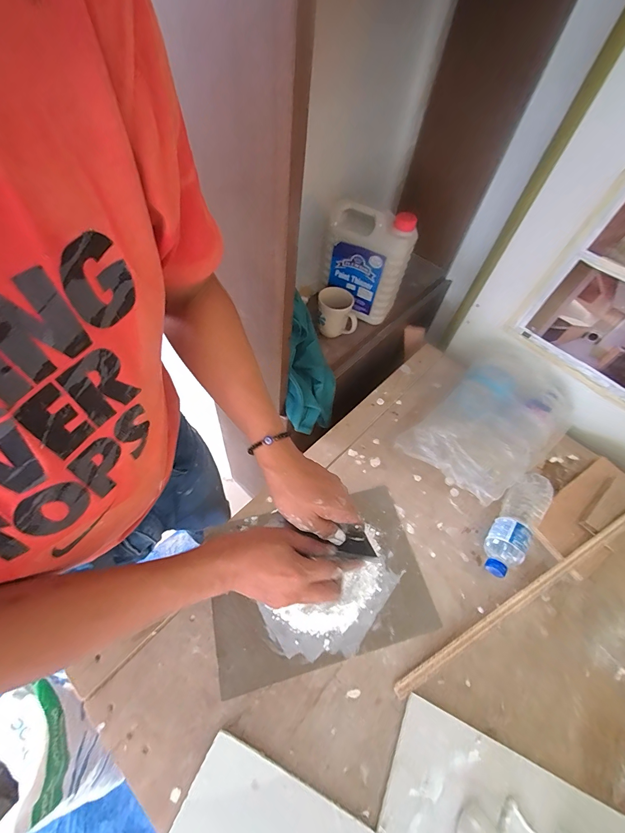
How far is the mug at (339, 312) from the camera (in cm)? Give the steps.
Edge pixels: (332, 286), (332, 338)
Physical span: about 11.9 cm
Span in the image = 338 - 286 = 52 px
Focal length: about 350 px
Depth = focal length * physical span / span in the image = 350 * 11.9 / 52 = 80.1 cm
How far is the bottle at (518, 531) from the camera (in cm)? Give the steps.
Edge pixels: (539, 474), (491, 574)
Physical span: about 19.9 cm
Span in the image = sqrt((539 - 491)^2 + (574 - 474)^2) = 111 px
Depth = focal length * physical span / span in the image = 350 * 19.9 / 111 = 62.7 cm
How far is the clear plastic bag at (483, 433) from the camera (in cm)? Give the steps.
Edge pixels: (551, 369), (445, 481)
Physical span: about 31.4 cm
Span in the image = sqrt((551 - 445)^2 + (481 - 369)^2) = 154 px
Depth = focal length * physical span / span in the image = 350 * 31.4 / 154 = 71.4 cm
